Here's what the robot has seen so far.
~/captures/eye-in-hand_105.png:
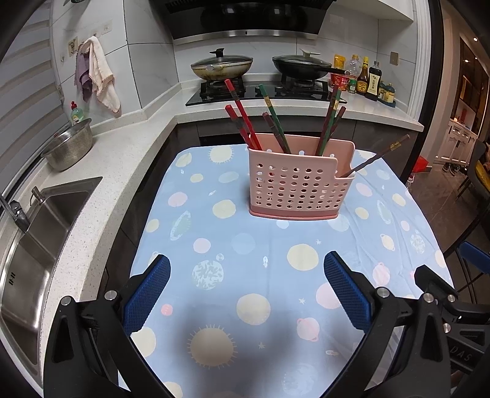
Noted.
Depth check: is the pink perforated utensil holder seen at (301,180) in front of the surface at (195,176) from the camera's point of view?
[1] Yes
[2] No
1
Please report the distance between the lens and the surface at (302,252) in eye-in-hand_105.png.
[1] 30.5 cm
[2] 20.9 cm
1
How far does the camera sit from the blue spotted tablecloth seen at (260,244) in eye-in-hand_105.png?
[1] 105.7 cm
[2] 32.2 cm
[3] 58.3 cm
2
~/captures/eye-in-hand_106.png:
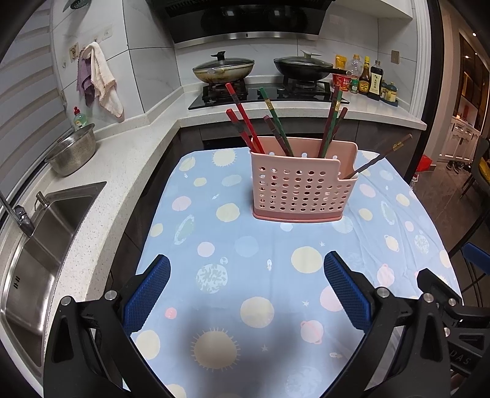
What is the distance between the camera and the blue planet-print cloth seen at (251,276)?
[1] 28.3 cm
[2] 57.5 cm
1
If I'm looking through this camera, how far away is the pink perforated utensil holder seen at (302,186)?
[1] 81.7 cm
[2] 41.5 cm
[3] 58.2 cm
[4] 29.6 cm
4
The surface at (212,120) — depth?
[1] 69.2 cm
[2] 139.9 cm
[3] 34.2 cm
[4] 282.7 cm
1
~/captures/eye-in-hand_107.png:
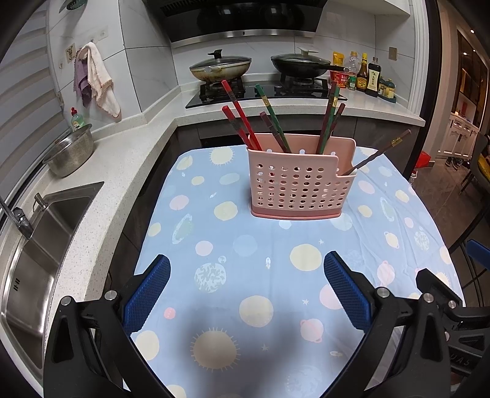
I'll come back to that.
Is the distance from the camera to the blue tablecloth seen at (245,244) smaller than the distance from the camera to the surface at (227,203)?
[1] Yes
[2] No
1
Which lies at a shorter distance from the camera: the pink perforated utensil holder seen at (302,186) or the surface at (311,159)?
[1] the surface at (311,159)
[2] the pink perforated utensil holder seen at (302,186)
1
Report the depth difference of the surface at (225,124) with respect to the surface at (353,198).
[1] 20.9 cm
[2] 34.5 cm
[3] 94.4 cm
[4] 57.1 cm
2
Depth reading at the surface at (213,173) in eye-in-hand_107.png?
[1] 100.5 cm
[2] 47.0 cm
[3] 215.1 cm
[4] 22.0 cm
2
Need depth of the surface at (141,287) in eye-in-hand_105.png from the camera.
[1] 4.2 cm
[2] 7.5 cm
2
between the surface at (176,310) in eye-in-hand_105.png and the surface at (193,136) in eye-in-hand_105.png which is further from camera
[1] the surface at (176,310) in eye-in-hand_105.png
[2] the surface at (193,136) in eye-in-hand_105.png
2
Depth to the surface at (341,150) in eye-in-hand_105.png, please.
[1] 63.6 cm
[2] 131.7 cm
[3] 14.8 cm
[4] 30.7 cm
4
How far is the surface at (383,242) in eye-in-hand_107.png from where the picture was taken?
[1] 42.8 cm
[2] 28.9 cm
2
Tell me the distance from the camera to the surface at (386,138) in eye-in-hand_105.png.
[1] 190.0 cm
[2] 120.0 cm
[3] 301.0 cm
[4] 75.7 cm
4
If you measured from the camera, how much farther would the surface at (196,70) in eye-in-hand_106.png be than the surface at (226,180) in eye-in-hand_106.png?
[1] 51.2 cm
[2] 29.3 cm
2
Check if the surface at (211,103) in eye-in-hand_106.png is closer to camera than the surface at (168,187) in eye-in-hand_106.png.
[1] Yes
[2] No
2
